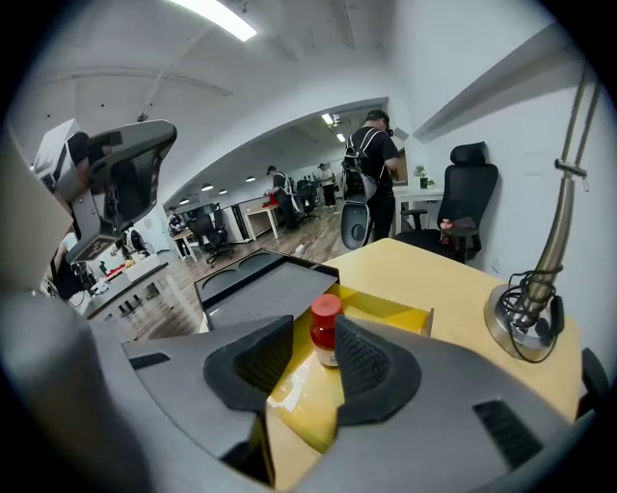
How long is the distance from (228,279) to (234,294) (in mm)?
44

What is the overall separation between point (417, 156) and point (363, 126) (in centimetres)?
119.6

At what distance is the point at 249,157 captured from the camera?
4802 millimetres

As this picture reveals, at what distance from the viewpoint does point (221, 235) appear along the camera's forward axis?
9.040 ft

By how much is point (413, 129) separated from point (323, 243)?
2.156m

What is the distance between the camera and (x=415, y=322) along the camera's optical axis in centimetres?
17.5

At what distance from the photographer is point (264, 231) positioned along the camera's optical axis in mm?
4142

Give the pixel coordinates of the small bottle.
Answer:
[326, 331]

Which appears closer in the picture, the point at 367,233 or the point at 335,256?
the point at 367,233

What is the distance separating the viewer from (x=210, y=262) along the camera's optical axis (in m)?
2.749

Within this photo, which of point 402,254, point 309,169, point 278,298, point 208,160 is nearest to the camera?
point 278,298

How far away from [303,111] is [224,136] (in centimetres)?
185.3

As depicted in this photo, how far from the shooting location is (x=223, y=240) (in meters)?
2.722

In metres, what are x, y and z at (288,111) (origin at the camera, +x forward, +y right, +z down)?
(1.912, -0.362, -2.251)

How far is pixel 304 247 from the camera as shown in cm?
248.2

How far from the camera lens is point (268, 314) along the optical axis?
0.650 feet

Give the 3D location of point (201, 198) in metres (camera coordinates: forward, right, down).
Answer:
(5.677, -5.027, -2.164)

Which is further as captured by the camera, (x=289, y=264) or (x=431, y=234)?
(x=431, y=234)
